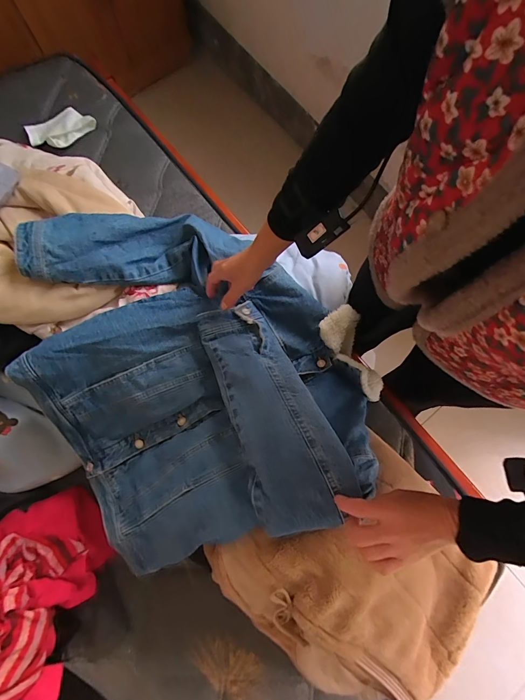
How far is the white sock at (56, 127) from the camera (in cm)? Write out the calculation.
Opposite edges: (29, 144), (93, 117)
Real span: about 19.2 cm
Apparent span = sqrt((93 - 29)^2 + (144 - 117)^2) = 69 px
Focal length: about 320 px
Distance = focal length * real span / apparent span = 320 * 19.2 / 69 = 89.0 cm
